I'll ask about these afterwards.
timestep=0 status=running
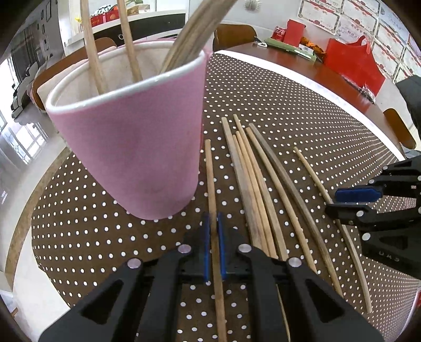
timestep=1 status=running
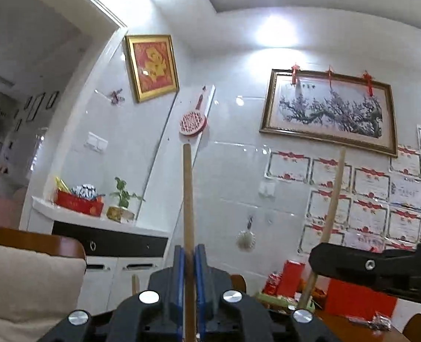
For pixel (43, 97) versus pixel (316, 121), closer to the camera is pixel (316, 121).
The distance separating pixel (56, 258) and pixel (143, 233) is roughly 0.69 meters.
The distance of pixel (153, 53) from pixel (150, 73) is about 0.18 meters.
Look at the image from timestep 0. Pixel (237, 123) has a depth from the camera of 0.18 meters.
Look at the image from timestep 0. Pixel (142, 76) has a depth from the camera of 0.09 meters.
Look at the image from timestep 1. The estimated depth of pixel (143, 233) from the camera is 1.28 meters.
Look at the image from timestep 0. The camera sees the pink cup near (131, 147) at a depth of 0.05 meters.
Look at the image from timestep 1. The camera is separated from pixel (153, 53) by 1.57 meters.
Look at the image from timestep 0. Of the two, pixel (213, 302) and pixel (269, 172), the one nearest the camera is pixel (213, 302).
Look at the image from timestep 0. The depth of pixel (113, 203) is 0.13 meters.
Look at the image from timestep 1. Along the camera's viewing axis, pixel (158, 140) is 1.80 meters out.
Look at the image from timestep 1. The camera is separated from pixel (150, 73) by 1.58 meters.
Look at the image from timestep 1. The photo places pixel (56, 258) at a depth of 0.61 meters.
